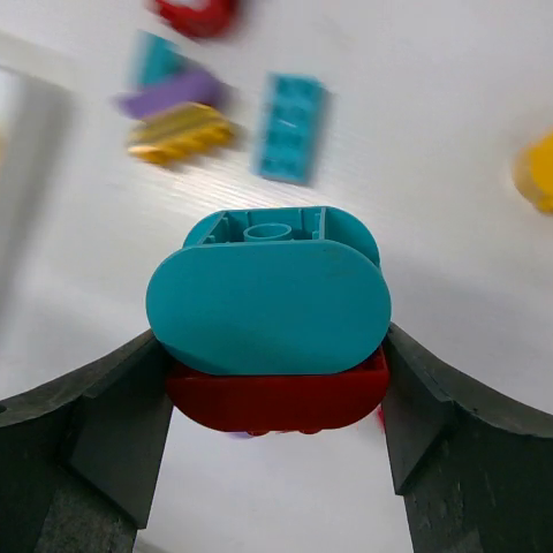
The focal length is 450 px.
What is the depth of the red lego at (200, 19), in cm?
28.9
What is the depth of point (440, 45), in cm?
27.9
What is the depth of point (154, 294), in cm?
11.5
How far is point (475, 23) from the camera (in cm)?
27.5
